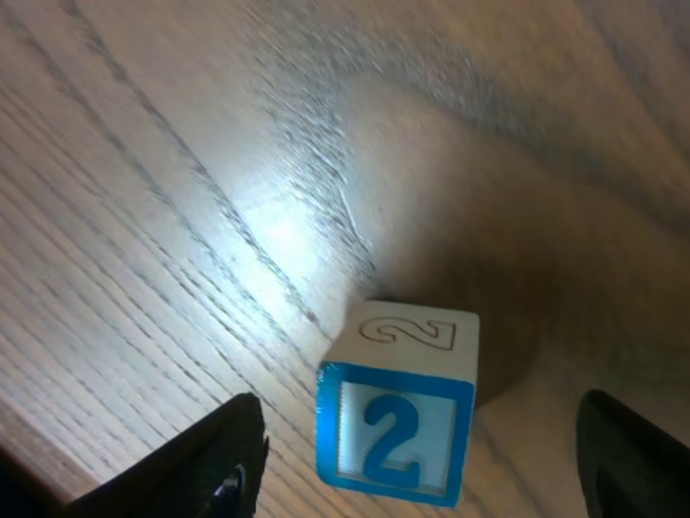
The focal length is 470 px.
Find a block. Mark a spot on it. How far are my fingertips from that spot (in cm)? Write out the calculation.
Where the fingertips would meet: at (412, 428), depth ≈ 9.5 cm
Block: at (397, 367), depth ≈ 8.4 cm
Forward = object depth - fingertip depth = 8.4 - 9.5 = -1.1 cm
Right of the fingertips ≈ -0.3 cm
Down from the fingertips ≈ -1.5 cm
Straight-line distance = sqrt(forward^2 + right^2 + down^2) = sqrt((-1.1)^2 + (-0.3)^2 + (-1.5)^2) = 1.9 cm
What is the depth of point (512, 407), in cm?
11.6
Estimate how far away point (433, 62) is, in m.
0.096
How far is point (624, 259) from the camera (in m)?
0.102
